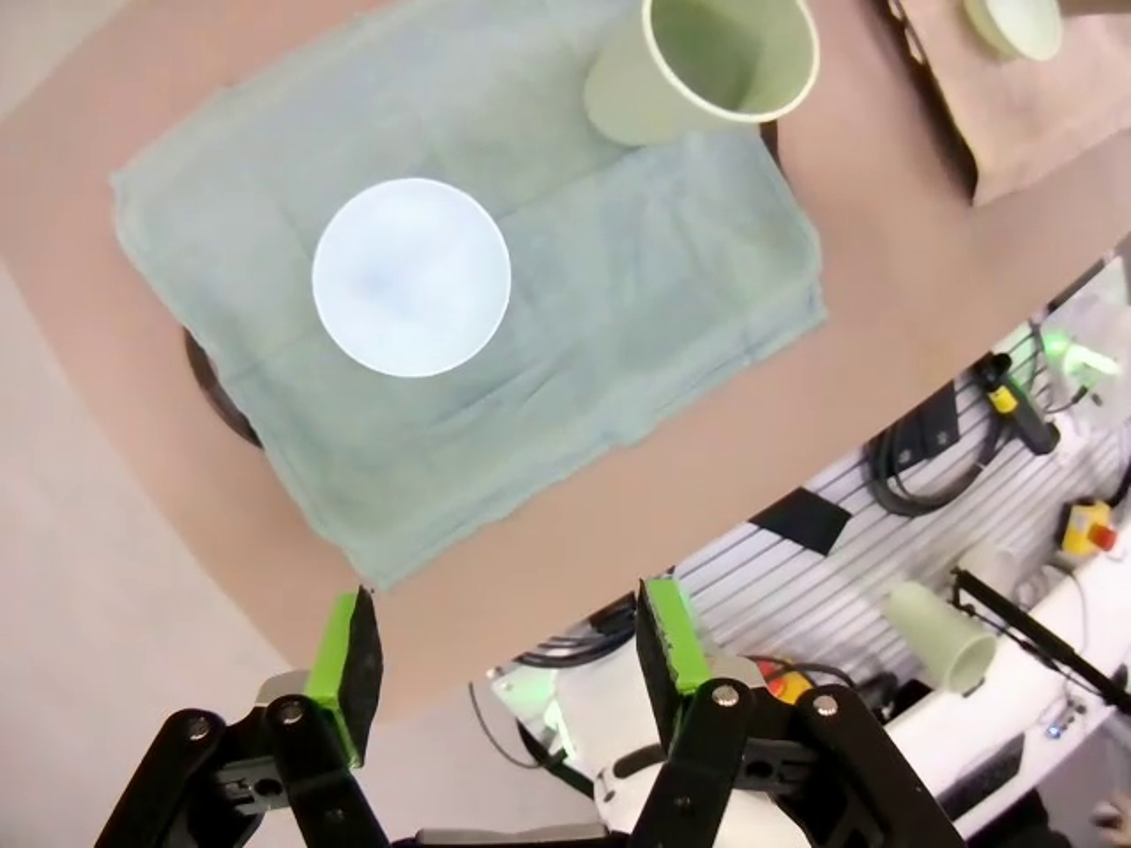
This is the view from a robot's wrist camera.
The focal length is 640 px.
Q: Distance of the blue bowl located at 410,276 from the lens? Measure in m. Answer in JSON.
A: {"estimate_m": 0.356}
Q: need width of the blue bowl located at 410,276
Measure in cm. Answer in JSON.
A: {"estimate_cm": 11.5}
